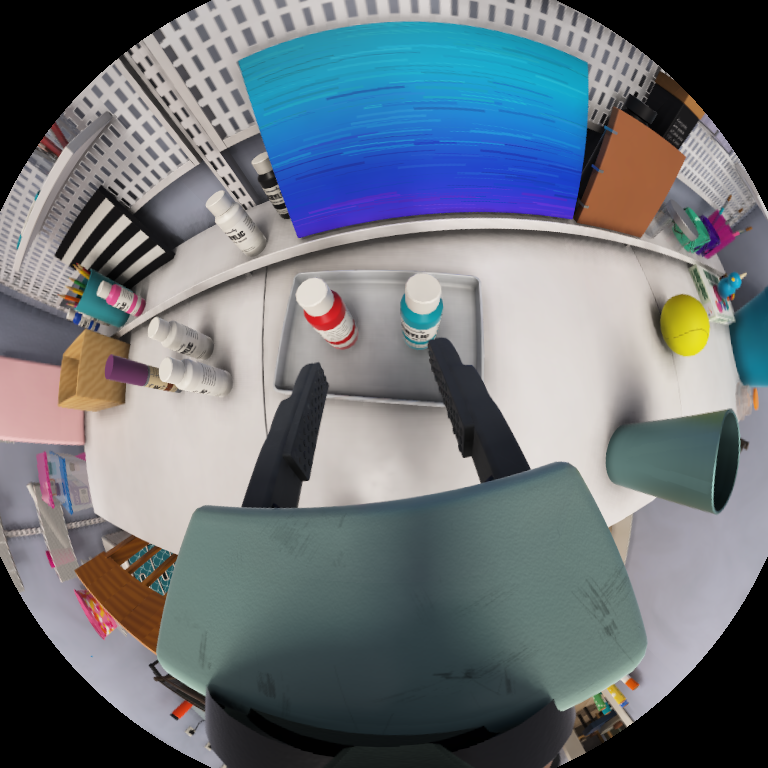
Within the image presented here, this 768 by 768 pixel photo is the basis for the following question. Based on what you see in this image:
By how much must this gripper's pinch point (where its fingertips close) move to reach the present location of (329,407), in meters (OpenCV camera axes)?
(-0.052, 0.039, 0.125)

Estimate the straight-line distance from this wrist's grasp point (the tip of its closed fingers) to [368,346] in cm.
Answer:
13.0

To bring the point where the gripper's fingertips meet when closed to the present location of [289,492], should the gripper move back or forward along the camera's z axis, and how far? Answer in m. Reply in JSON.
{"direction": "back", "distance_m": 0.059}

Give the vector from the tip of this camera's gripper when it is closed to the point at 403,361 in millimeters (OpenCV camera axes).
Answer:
(24, -8, 121)

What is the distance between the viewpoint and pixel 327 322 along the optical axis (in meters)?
0.191

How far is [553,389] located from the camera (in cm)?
23.7

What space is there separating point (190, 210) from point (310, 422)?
44.5 cm

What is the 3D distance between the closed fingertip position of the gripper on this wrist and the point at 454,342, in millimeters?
145

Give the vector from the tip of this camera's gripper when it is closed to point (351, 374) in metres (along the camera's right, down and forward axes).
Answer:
(-0.029, 0.005, 0.125)

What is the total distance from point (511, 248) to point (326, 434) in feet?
1.051

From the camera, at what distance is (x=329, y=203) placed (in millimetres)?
220

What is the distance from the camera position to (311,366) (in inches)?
4.78

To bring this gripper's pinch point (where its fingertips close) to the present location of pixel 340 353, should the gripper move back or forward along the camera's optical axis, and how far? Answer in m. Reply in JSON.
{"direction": "forward", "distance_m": 0.129}

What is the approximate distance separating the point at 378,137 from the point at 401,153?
2.9cm

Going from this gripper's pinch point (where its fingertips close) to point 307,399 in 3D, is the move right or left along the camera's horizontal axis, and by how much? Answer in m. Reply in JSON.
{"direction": "left", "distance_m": 0.027}

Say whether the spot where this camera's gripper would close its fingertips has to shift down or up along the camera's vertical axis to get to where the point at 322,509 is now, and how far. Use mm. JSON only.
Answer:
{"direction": "down", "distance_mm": 38}

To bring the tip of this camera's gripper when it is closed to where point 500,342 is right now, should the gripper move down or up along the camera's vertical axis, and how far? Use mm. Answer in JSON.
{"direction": "up", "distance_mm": 30}

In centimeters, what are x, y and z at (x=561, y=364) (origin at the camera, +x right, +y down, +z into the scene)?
(20.3, -2.2, 24.0)

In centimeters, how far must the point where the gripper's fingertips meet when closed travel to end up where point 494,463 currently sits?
9.0

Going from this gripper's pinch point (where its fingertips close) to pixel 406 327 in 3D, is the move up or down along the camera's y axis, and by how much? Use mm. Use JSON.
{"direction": "up", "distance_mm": 32}
